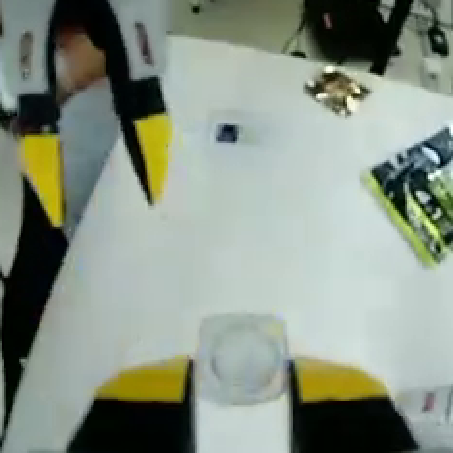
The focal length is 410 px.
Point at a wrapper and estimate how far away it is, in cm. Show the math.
Pixel: (338, 91)
Edges: (318, 75), (358, 105)
Size in pixels = √((358 − 318)² + (105 − 75)²) = 50 px
True size ≈ 5.9 cm
Depth = focal length × true size / size in pixels = 410 × 5.9 / 50 = 48.4 cm
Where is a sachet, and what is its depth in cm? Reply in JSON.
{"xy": [438, 191], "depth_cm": 38.4}
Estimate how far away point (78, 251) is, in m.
0.33
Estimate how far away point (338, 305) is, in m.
0.32
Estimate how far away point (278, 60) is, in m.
0.47
